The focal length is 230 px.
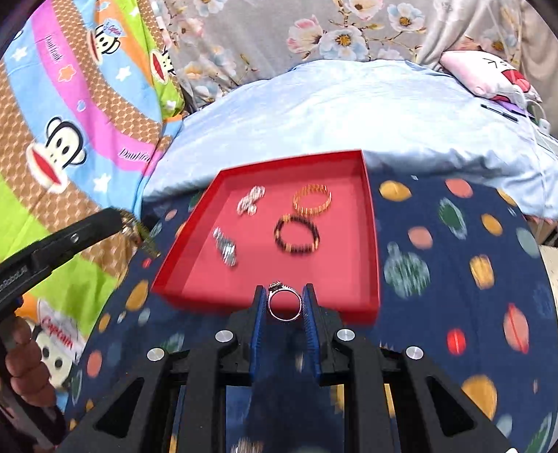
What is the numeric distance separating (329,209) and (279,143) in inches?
7.58

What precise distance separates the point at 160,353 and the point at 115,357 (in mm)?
285

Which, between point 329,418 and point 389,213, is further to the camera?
point 389,213

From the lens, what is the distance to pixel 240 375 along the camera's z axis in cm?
6.2

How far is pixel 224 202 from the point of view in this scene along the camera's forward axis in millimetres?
389

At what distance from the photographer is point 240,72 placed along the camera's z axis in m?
0.933

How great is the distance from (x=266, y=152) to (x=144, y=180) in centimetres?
33.7

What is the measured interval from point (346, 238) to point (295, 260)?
0.217 ft

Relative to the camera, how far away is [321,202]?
1.040ft

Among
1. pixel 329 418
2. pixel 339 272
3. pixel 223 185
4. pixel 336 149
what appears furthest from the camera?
pixel 223 185

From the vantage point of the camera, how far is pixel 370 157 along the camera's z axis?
12.93 inches

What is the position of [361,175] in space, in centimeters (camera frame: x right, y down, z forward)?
(12.0, -7.5, 31.0)

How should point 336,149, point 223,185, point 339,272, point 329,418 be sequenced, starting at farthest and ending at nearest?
point 223,185 → point 336,149 → point 339,272 → point 329,418

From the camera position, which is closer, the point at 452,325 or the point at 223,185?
the point at 452,325

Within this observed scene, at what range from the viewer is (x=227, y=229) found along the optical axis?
0.339 meters

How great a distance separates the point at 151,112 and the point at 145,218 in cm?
42.1

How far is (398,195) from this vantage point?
286 mm

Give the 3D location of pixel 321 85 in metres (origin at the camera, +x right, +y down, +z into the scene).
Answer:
(0.148, -0.513, 0.696)

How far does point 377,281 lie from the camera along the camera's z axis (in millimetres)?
160

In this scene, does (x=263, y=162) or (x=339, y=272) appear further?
(x=263, y=162)

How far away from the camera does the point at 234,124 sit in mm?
588

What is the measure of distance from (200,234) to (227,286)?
0.103m

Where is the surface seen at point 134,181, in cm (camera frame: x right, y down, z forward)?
(-37.2, -12.0, 49.2)
